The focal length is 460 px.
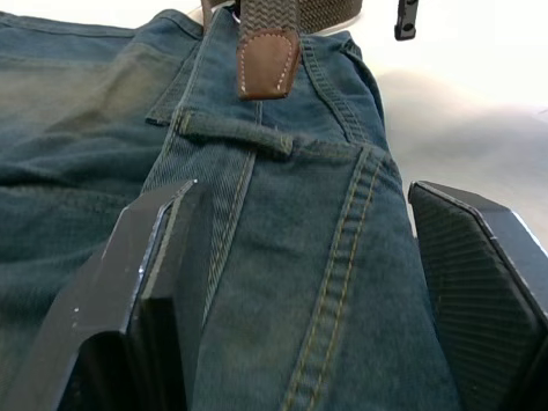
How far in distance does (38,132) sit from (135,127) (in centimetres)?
5.8

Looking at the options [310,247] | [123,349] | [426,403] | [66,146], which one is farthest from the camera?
[66,146]

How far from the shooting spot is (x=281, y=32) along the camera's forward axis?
0.242m

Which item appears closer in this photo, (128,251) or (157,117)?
(128,251)

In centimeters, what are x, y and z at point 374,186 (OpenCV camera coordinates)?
(4.8, -0.9, 22.0)

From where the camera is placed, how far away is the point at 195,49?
1.212 ft

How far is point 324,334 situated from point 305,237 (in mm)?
46

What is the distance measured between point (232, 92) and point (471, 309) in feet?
0.740

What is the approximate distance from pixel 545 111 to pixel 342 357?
0.258m

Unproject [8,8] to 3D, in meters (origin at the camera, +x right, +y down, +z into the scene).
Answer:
(-0.285, -0.211, 0.473)

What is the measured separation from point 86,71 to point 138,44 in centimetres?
4.7

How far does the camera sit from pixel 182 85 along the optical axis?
32.4 centimetres

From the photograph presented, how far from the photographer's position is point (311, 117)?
27.2 centimetres

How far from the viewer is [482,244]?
6.8 cm

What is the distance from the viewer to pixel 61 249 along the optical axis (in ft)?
0.652

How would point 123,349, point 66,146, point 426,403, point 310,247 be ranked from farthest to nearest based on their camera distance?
point 66,146, point 310,247, point 426,403, point 123,349

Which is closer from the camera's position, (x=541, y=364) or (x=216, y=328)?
(x=541, y=364)

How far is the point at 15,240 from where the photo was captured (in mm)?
199

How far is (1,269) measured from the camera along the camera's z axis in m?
0.185

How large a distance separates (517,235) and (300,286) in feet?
0.392

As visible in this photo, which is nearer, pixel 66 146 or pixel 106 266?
pixel 106 266

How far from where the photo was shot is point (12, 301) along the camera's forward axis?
0.176 meters

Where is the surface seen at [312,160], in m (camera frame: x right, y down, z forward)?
(0.020, -0.024, 0.240)
